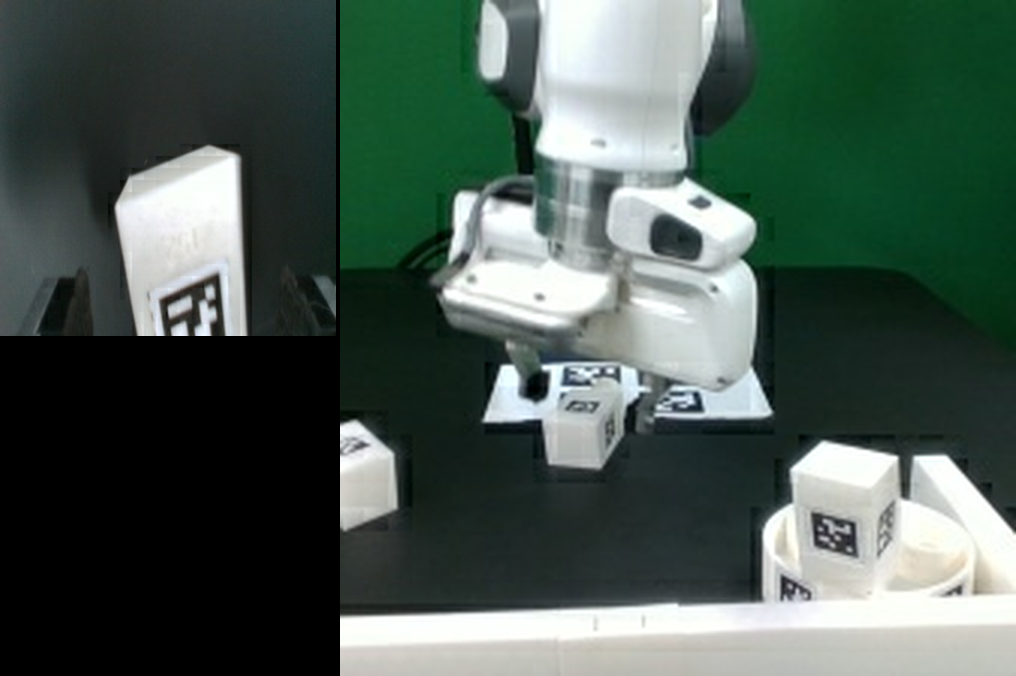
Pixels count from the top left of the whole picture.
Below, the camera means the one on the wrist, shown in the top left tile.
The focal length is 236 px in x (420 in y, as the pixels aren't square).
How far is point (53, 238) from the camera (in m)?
0.101
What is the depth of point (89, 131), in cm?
9.3
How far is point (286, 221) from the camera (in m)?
0.114
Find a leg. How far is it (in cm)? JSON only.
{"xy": [183, 240], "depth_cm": 7.1}
